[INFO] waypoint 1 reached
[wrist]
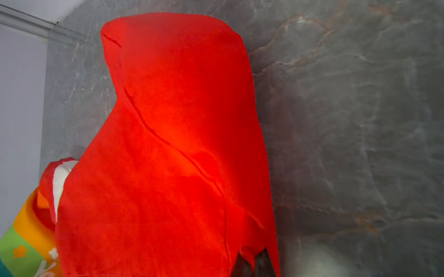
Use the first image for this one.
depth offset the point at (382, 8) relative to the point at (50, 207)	-222mm
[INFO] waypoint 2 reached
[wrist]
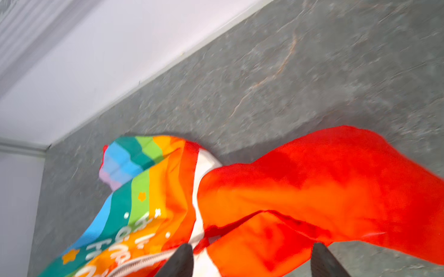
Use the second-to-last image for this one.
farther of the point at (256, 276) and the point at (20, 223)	the point at (20, 223)
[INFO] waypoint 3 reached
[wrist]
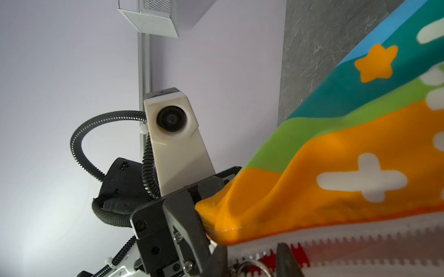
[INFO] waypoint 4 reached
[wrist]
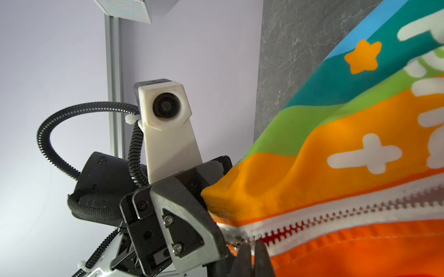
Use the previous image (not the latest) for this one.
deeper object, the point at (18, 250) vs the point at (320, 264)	the point at (18, 250)
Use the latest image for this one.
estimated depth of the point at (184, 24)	594mm
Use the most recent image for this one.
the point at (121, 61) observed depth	585mm
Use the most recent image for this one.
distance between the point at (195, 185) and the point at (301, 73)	276mm
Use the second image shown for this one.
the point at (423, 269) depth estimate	190mm
